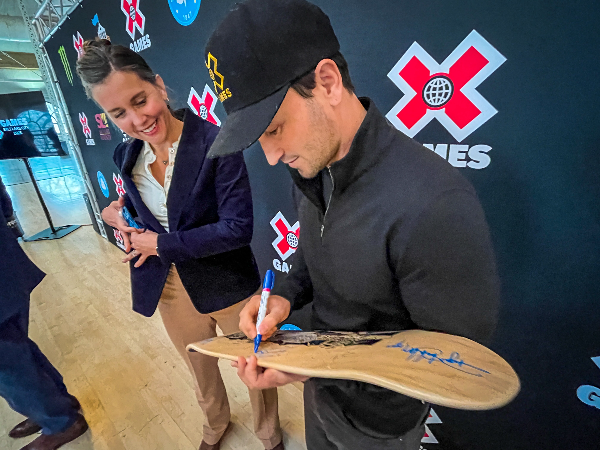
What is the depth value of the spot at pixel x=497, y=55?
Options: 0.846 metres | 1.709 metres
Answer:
0.846 metres
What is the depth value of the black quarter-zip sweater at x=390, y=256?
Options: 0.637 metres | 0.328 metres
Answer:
0.637 metres
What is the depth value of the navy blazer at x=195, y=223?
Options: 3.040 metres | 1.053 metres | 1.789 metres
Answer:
1.053 metres
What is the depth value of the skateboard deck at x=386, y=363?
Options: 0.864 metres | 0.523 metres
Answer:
0.523 metres
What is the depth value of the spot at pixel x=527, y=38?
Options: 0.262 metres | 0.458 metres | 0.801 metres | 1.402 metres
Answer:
0.801 metres
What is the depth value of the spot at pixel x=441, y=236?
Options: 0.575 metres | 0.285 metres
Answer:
0.575 metres
